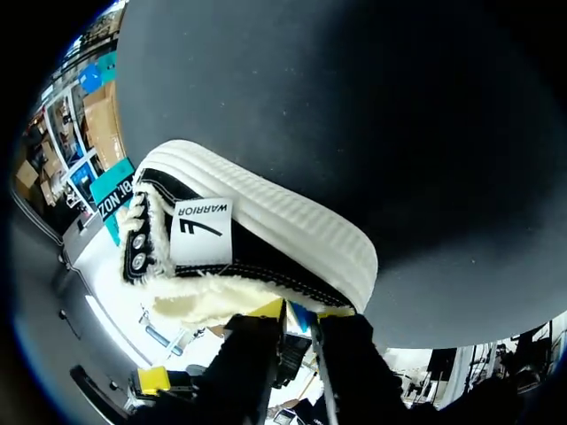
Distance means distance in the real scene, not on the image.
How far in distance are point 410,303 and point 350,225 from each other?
84 mm

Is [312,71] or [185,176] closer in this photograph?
[312,71]

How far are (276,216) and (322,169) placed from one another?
0.107 feet

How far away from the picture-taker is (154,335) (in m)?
1.05

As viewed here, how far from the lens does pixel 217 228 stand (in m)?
0.09

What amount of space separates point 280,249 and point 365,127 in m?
0.07

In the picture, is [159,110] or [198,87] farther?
[159,110]

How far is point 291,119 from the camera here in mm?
76

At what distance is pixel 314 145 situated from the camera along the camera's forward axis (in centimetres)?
7.9

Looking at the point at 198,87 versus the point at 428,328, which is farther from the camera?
the point at 428,328

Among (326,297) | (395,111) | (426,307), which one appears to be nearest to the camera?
(395,111)

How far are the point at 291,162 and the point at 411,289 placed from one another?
11.1 cm

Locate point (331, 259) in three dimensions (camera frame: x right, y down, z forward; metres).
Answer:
(0.017, 0.016, 0.085)

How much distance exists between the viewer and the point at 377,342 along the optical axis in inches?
7.50

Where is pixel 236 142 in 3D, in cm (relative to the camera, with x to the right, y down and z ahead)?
(-3.6, -5.1, 10.3)

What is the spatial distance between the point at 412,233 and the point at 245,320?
0.291ft

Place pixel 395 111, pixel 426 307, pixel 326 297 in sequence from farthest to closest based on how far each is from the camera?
1. pixel 426 307
2. pixel 326 297
3. pixel 395 111

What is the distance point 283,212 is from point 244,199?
23 mm

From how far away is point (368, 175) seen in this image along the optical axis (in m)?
0.07

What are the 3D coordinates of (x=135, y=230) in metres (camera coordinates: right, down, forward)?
(-0.108, 0.003, 0.091)

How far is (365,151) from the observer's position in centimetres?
6.9

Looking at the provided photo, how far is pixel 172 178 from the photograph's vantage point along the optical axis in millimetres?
111

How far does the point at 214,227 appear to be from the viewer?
0.09 meters
